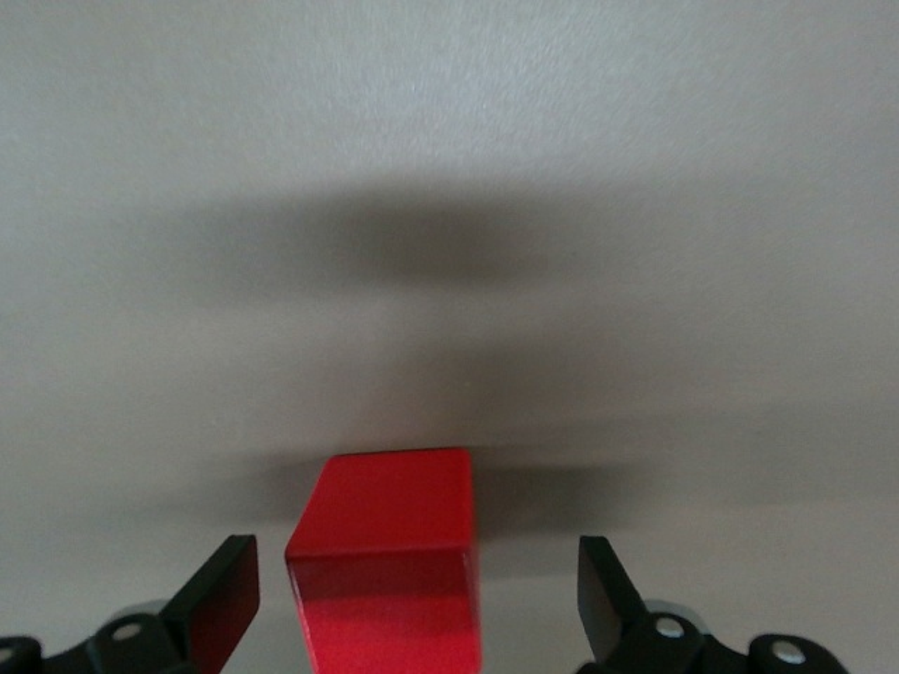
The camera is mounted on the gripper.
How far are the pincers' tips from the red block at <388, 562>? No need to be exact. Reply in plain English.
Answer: That's about 3 cm.
